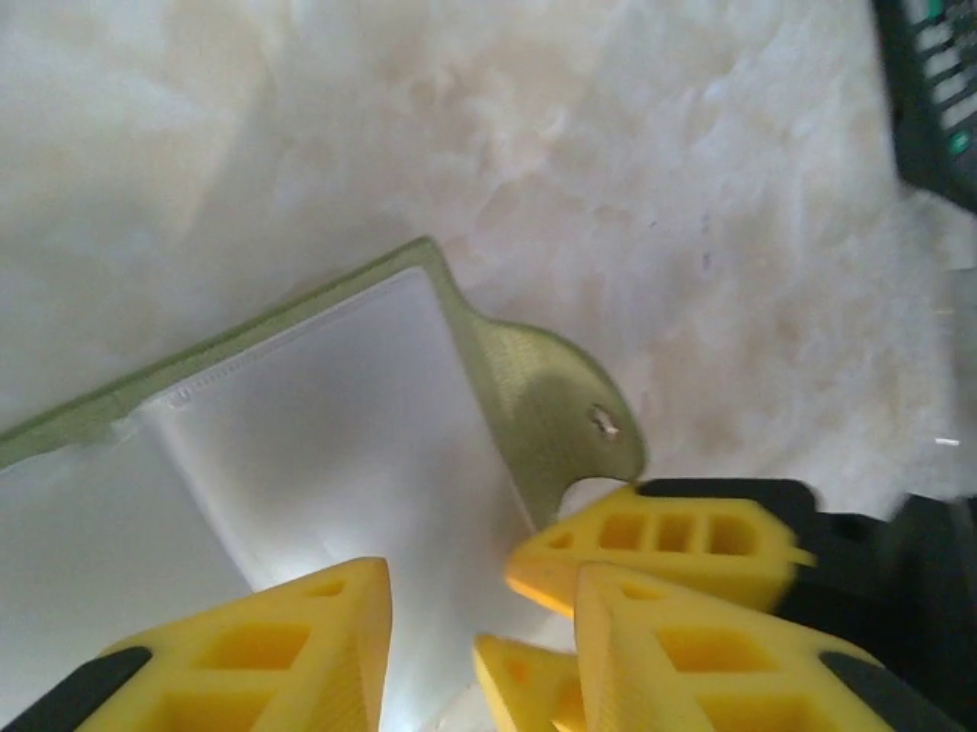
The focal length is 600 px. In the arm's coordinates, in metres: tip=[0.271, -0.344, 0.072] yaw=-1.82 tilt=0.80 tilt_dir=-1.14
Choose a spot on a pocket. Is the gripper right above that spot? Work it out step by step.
Pocket: at (481, 577)
Going straight down, the gripper lands at: (328, 520)
Gap right in the image ≈ 0.045 m
Gap up in the image ≈ -0.022 m
Image right, in the arm's axes = (cos(yaw), sin(yaw)) = (cos(-1.82), sin(-1.82)) = (-0.247, -0.969)
Image up, in the arm's axes = (-sin(yaw), cos(yaw)) = (0.969, -0.247)
Move = gap right × image right + gap up × image up = 0.045 × (-0.247, -0.969) + (-0.022) × (0.969, -0.247) = (-0.032, -0.038) m
New position = tip + move = (0.271, -0.344) + (-0.032, -0.038) = (0.239, -0.382) m
Length of the move = √((-0.032)² + (-0.038)²) = 0.050 m
Lined up (within 0.02 m)? 0.050 ≥ 0.02, so no
